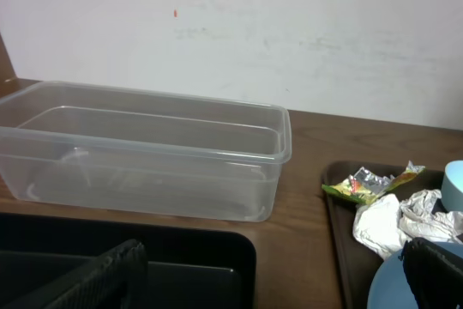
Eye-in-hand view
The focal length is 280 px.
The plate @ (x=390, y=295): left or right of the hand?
Right.

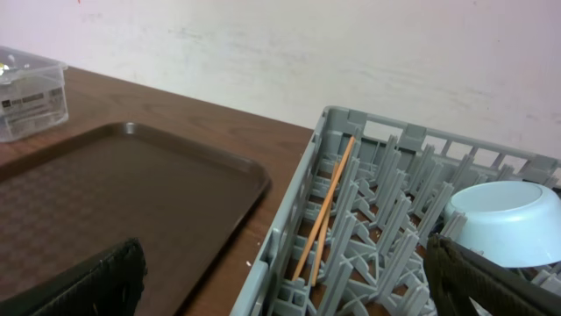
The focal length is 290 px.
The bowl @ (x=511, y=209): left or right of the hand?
Right.

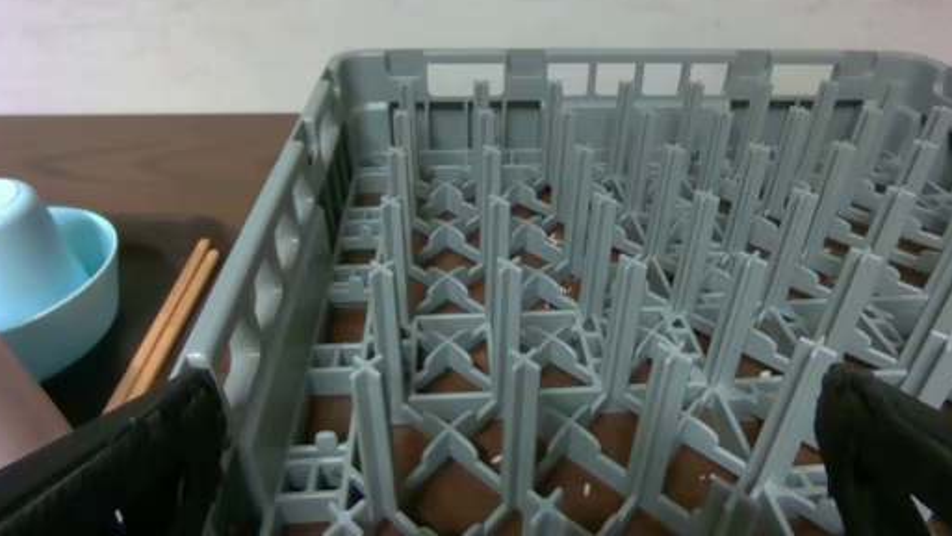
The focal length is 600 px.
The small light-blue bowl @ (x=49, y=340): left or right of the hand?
Left.

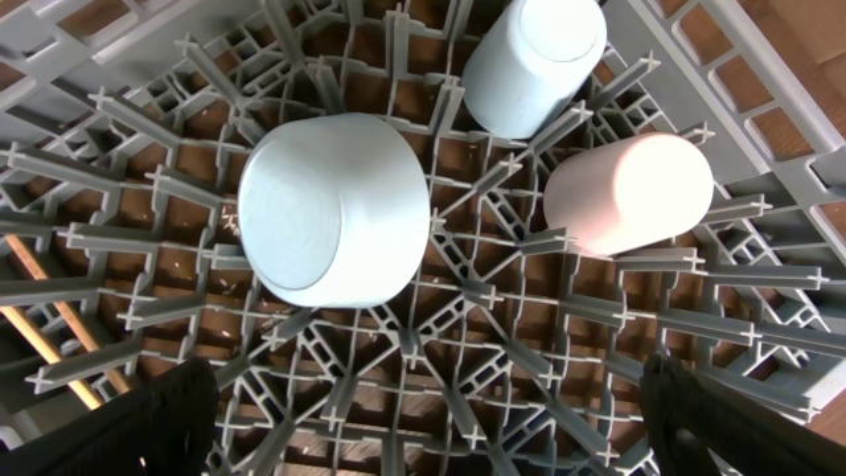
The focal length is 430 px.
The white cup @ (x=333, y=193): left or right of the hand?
Left.

